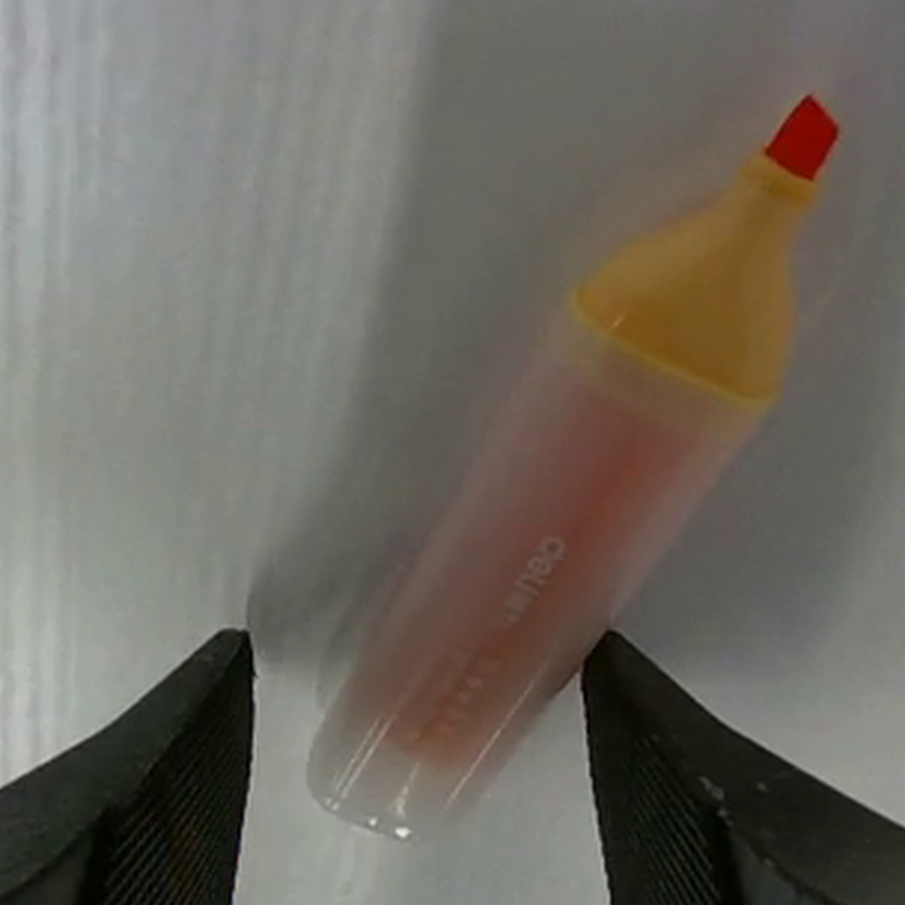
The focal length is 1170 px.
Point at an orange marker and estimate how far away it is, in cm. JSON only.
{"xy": [653, 379], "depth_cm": 12.1}
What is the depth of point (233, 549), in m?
0.145
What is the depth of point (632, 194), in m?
0.115
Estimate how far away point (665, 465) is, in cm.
12.7
